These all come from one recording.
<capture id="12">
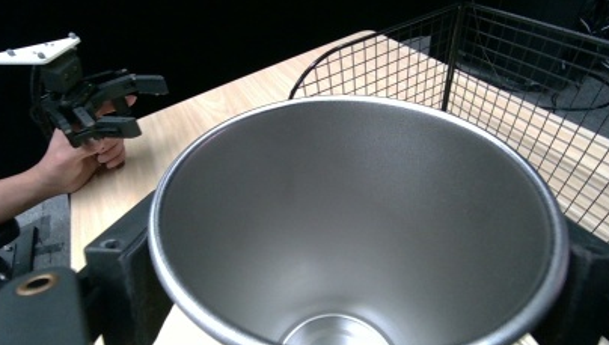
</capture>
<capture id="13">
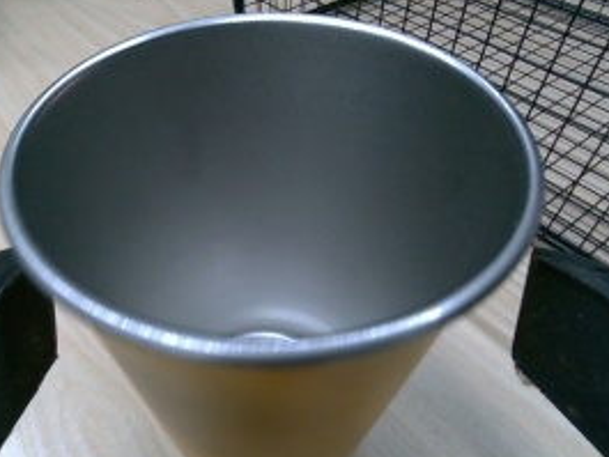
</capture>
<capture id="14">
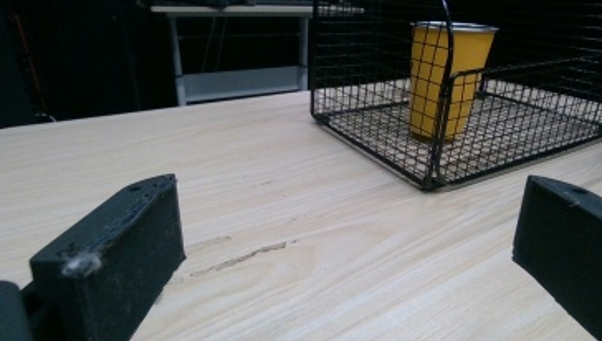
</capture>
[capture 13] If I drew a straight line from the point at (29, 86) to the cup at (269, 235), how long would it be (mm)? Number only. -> 232
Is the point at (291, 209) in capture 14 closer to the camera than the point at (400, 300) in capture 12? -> Nope.
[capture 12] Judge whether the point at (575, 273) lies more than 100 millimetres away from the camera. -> Nope.
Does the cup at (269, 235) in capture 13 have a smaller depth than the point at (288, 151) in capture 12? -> Nope.
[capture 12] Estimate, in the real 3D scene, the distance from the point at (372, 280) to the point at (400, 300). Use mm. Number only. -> 13
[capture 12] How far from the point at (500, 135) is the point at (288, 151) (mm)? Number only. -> 389
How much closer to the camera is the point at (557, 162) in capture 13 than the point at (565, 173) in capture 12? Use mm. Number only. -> 98
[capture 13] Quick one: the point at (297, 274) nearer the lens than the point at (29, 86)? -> Yep.
